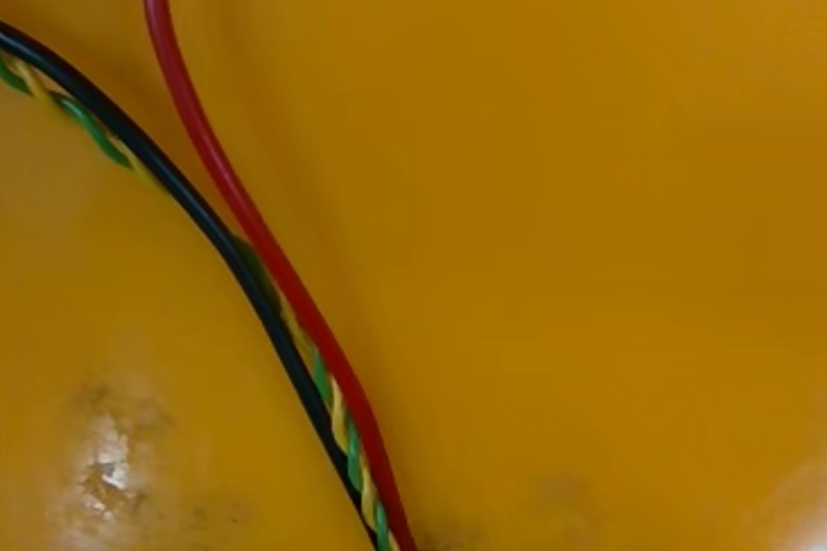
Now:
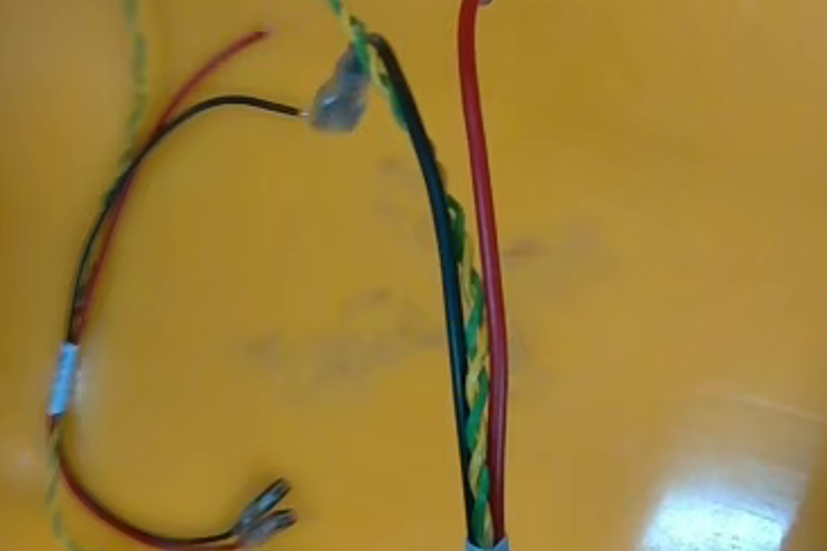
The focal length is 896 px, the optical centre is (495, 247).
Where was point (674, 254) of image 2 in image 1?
[796, 514]
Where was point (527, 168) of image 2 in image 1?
[408, 363]
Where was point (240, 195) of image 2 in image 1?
out of view
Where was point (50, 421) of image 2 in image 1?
out of view
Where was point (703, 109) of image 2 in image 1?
out of view
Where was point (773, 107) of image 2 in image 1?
out of view
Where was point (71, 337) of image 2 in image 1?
out of view
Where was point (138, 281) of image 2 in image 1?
out of view
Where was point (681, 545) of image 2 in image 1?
out of view
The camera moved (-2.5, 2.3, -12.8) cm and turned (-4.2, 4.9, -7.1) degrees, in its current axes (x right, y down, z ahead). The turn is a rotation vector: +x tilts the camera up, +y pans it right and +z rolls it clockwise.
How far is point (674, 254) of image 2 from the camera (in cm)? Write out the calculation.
Same point in image 1: (796, 514)
Lens distortion: small
Corrected for the turn = (796, 514) rotated by (4.2, -4.9, 7.1) degrees = (679, 468)
Shift in y = 468 - 254 = 214 px
Pixels from centre = 468 - 247 = 221 px
Depth = (focal length · move down - pixels from centre · move ahead) / shift = (896 · 2.3 - 221 · (-12.8)) / 214 = (2060.8 - (-2828.8)) / 214 = 4889.6 / 214 = 22.8 cm
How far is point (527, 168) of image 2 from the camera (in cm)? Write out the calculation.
Same point in image 1: (408, 363)
Lens distortion: small
Corrected for the turn = (408, 363) rotated by (4.2, -4.9, 7.1) degrees = (321, 281)
Shift in x = 321 - 527 = -206 px
Pixels from centre = 321 - 495 = -174 px
Depth = (focal length · move right - pixels from centre · move ahead) / shift = (896 · (-2.5) - (-174) · (-12.8)) / (-206) = (-2240 - 2227.2) / (-206) = -4467.2 / (-206) = 21.7 cm
